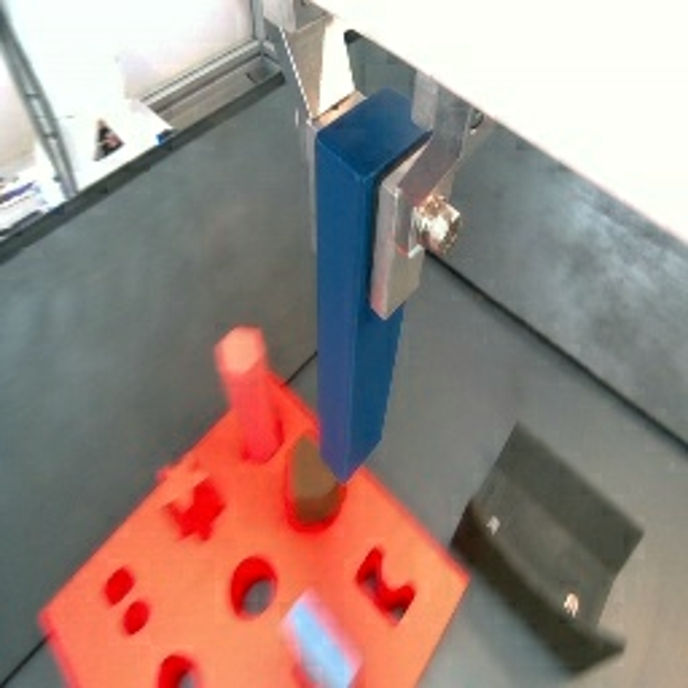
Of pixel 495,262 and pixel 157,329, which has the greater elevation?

pixel 157,329

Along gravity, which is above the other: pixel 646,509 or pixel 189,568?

pixel 189,568

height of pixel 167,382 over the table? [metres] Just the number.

0.066

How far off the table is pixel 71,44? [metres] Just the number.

0.209

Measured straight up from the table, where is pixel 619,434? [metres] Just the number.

0.000

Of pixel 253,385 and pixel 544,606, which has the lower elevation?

pixel 544,606

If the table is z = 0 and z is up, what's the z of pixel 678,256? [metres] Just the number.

0.097

